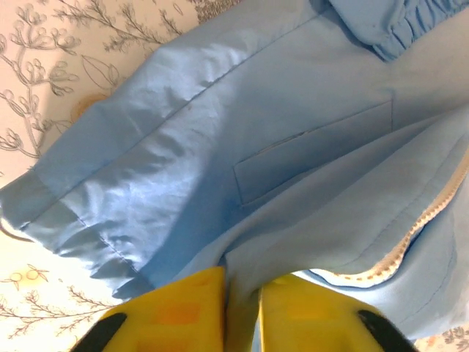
Compute the depth of the slit pocket @ (315, 150) in camera coordinates. Give it in cm.
Answer:
The distance between the camera and the slit pocket @ (315, 150) comes out to 22.5 centimeters.
What forward distance along the tool axis separates the fingertips from the gathered cuff @ (410, 29), in cm?
Answer:
Ignoring sideways offset, the gathered cuff @ (410, 29) is ahead of the fingertips along the approach axis by 18.8 centimeters.
What's the planar correction from the current tool axis to the gathered cuff @ (410, 29), in cm?
Answer:
The horizontal and vertical correction to target the gathered cuff @ (410, 29) is 13.8 centimeters right and 7.9 centimeters up.
Is the slit pocket @ (315, 150) left or right of the robot hand?
Answer:
Measured against the claw, the slit pocket @ (315, 150) lies right.
